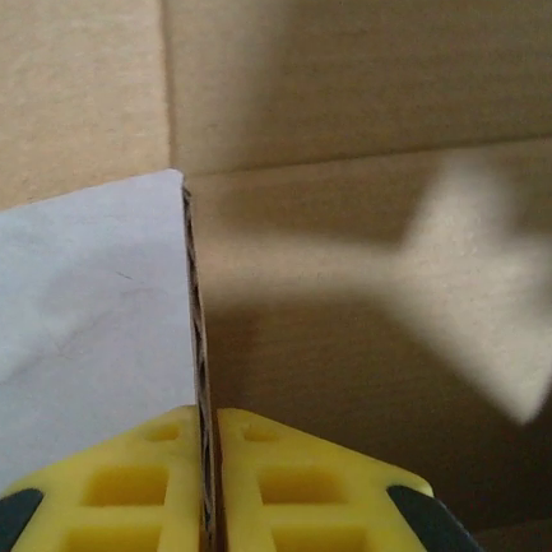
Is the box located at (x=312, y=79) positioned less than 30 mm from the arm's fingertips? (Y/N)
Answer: N
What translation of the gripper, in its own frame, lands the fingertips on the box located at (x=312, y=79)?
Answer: 14 mm to the right, 62 mm up, 7 mm forward
